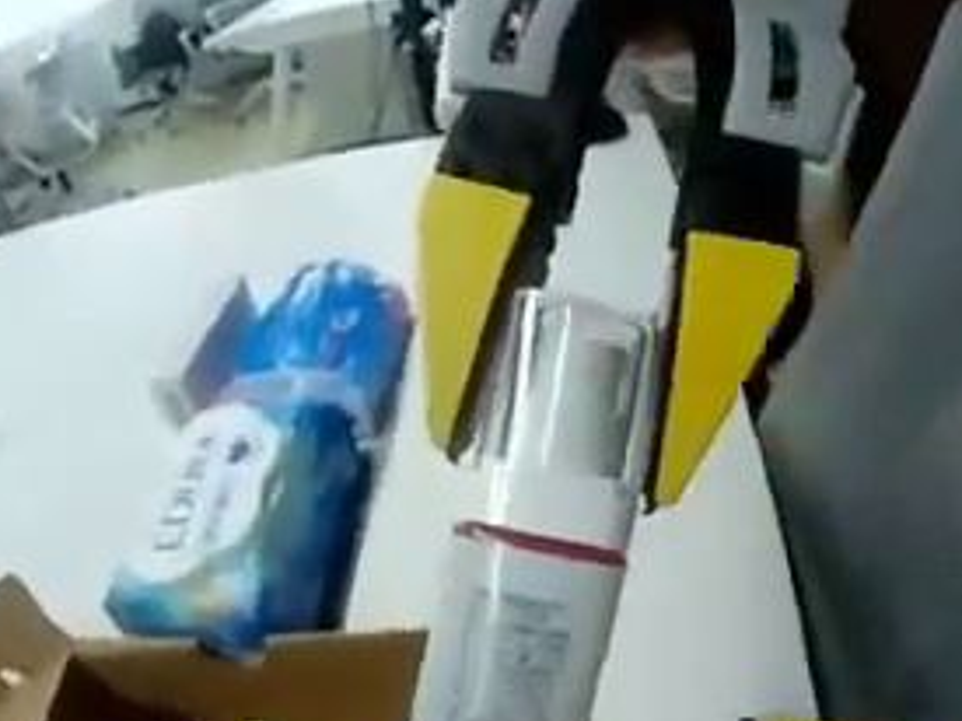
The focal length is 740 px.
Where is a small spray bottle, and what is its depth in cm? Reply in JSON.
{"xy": [533, 586], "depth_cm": 10.5}
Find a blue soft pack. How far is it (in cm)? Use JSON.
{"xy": [243, 558], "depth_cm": 30.9}
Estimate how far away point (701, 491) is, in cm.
37.9
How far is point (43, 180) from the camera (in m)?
2.845
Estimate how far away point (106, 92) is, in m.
3.807
